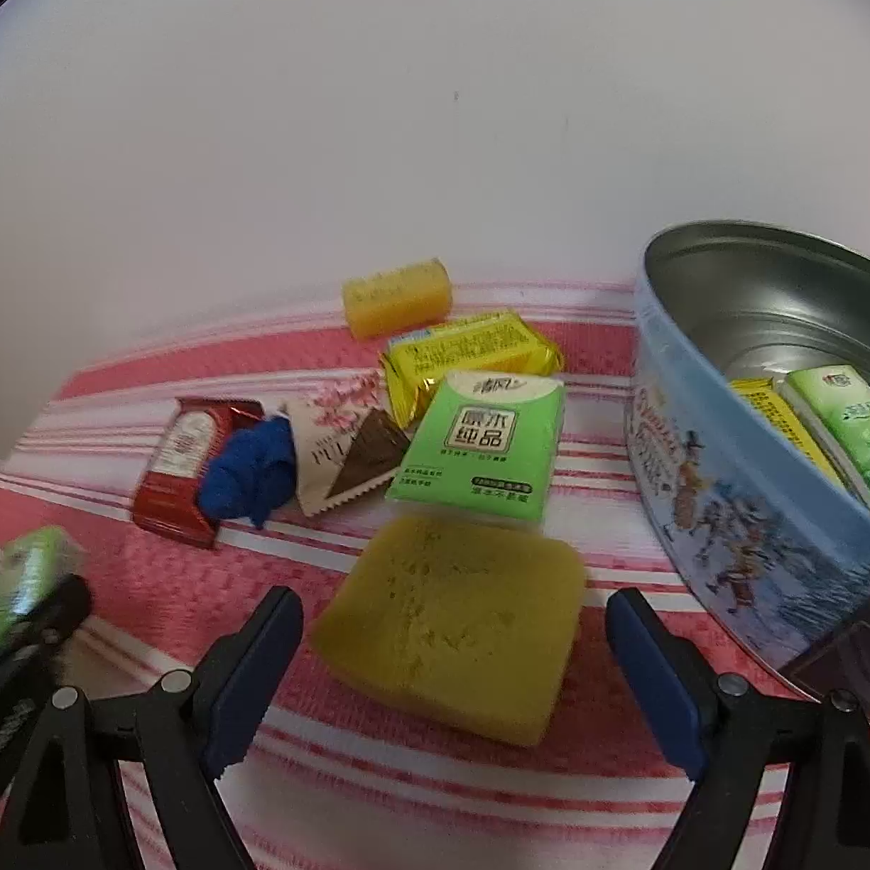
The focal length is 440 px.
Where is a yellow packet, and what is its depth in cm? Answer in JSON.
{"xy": [496, 341], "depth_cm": 20.5}
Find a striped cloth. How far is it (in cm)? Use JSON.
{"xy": [359, 802], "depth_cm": 9.9}
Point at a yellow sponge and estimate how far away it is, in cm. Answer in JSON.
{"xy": [453, 623], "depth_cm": 11.1}
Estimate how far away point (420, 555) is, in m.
0.13
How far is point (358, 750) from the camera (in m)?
0.11
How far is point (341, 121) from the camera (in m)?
0.22
